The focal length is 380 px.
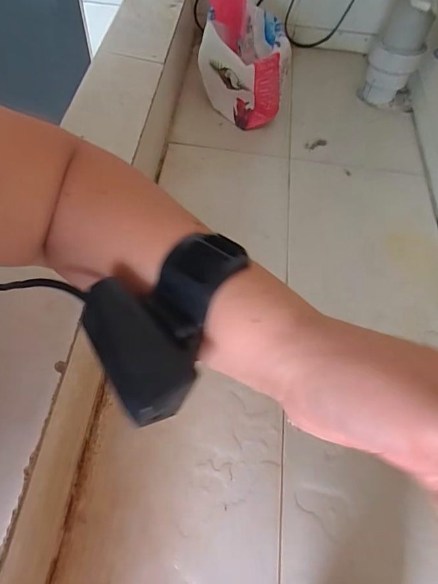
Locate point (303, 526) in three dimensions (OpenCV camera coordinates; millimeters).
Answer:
(88, 251, 405)

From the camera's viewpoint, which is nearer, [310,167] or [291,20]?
[310,167]

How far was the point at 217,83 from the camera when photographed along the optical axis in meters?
0.694

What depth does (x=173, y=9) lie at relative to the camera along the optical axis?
26.63 inches

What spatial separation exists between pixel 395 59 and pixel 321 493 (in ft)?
2.578

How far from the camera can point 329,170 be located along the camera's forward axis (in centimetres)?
73.0

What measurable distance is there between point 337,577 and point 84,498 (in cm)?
27.2

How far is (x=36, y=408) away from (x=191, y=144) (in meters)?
0.560

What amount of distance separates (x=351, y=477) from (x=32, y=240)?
1.336 ft

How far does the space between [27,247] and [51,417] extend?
165mm

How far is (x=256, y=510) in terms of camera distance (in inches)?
16.09

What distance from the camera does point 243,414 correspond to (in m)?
0.456

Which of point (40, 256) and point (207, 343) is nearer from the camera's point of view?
point (207, 343)

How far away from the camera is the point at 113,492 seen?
0.404m

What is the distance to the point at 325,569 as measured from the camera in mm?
383

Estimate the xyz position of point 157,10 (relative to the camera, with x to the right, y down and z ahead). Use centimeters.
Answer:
(-10.8, -47.6, 64.5)

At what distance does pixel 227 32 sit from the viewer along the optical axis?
2.198 ft

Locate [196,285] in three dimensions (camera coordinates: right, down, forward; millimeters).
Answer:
(-12, -3, 177)

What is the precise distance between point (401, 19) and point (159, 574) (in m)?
0.931

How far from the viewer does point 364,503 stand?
1.349 ft

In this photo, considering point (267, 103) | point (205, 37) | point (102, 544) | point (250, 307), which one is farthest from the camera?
point (267, 103)

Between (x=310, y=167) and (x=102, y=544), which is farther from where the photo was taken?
(x=310, y=167)

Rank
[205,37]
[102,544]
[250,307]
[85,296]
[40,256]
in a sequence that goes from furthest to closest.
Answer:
[205,37] > [102,544] > [40,256] > [85,296] > [250,307]
